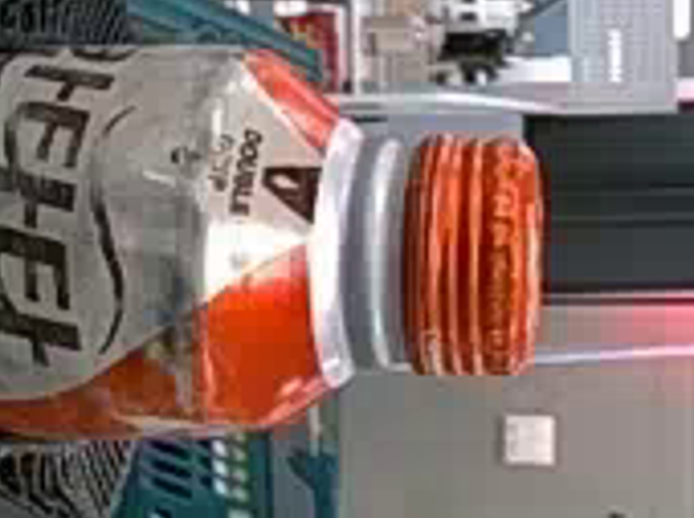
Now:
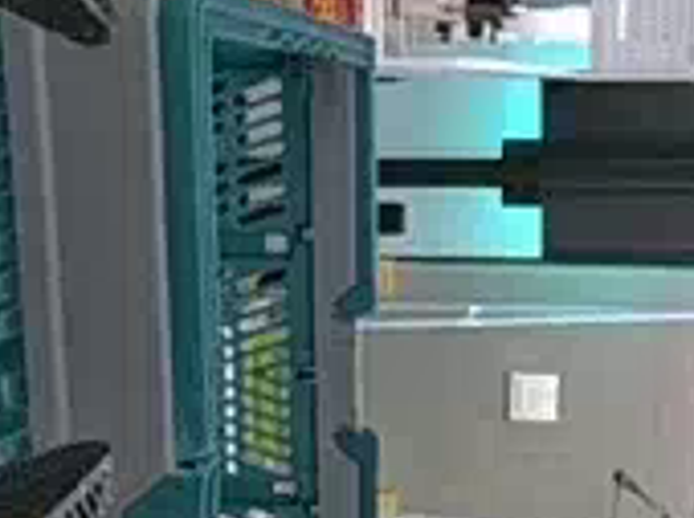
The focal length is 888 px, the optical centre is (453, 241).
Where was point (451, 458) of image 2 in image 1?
[445, 504]
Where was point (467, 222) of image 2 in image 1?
hidden
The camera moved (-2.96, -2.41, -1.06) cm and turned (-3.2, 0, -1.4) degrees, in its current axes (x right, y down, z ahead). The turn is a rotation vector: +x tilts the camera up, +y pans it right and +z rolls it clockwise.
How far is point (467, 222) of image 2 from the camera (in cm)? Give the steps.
Match in image 1: hidden, so can't triangulate
Estimated depth ≈ 230.3 cm
